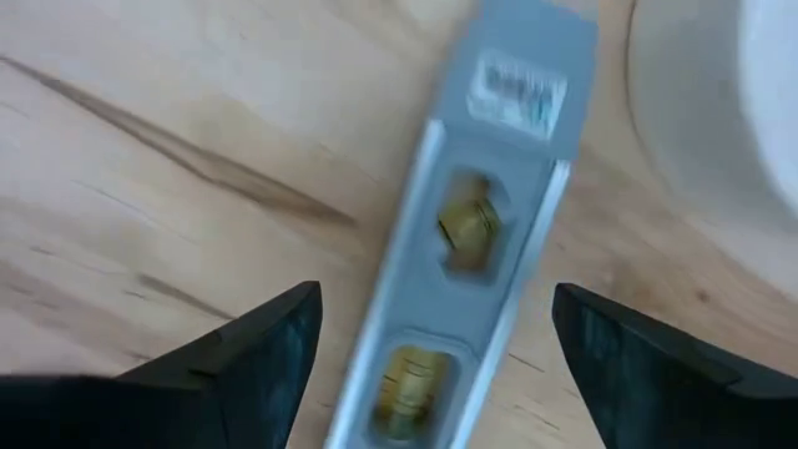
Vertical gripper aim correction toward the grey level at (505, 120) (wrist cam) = Up.
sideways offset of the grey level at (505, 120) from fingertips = Right: 1.6 centimeters.
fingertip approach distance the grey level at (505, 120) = 0.8 centimeters.
